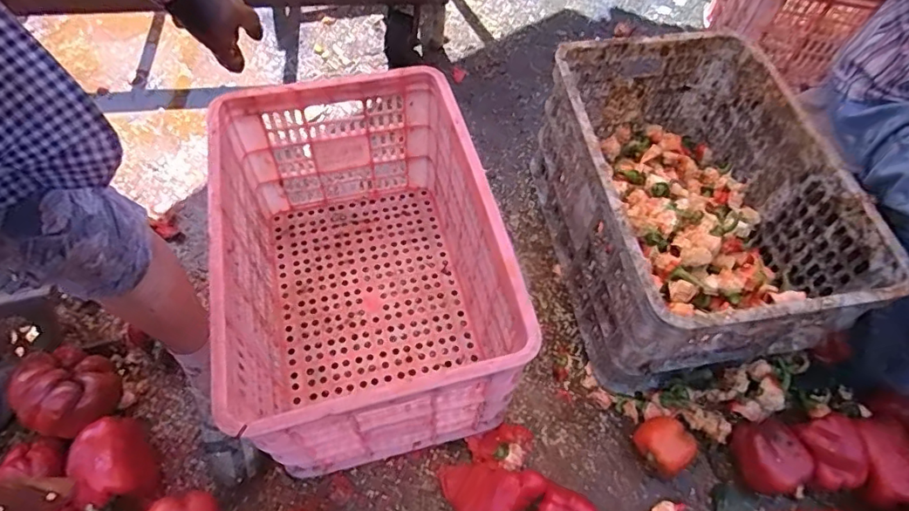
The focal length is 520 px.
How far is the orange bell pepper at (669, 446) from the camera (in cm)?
77.4
